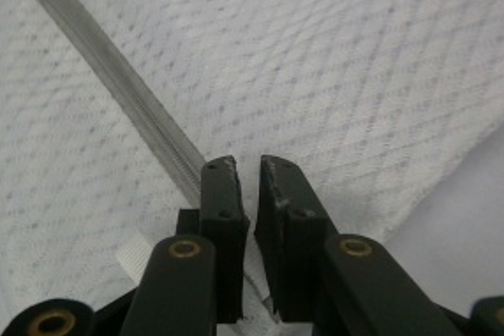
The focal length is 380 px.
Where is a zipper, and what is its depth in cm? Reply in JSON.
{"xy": [108, 64], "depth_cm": 13.2}
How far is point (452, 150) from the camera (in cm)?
8.8
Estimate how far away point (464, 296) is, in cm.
8.9
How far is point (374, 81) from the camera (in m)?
0.099
